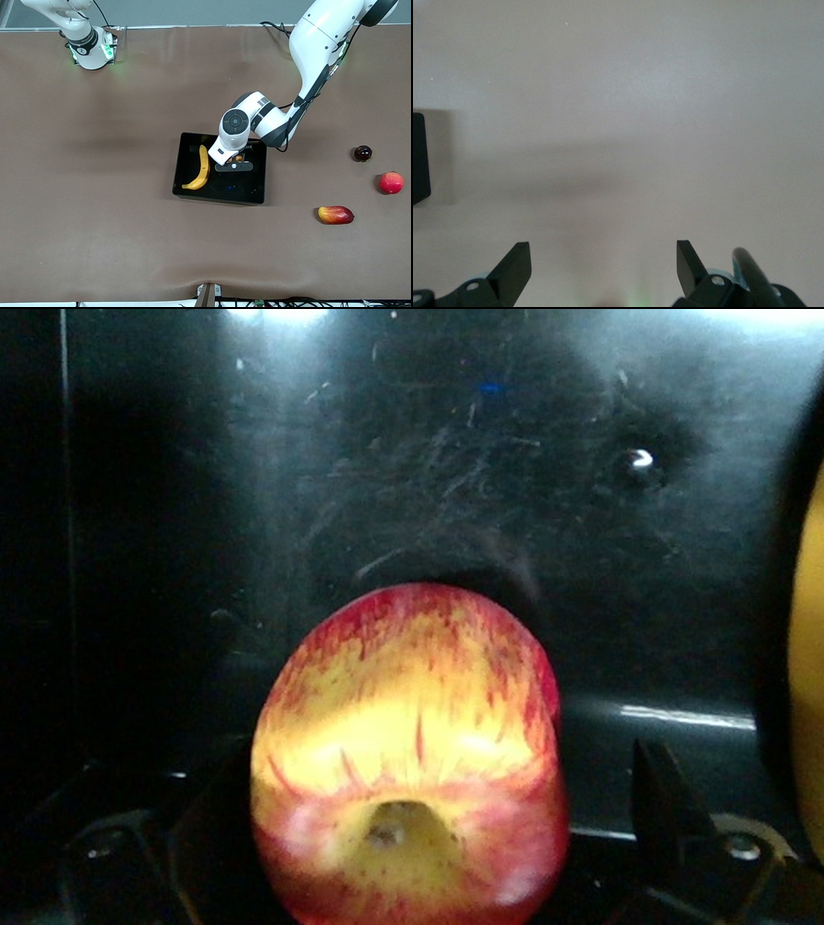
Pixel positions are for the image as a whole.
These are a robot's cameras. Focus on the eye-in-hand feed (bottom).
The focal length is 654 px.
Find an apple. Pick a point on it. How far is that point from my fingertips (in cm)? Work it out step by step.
Where the fingertips would meet: pixel (443, 775), depth ≈ 16.4 cm
Apple: pixel (408, 750), depth ≈ 11.4 cm
Ahead = object depth - fingertip depth = 11.4 - 16.4 = -5.0 cm
Right of the fingertips ≈ -0.3 cm
Down from the fingertips ≈ -2.3 cm
Distance = √(ahead² + right² + down²) = √((-5.0)² + (-0.3)² + (-2.3)²) = 5.5 cm
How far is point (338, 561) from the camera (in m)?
0.175
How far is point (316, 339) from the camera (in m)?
0.162
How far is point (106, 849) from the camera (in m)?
0.103
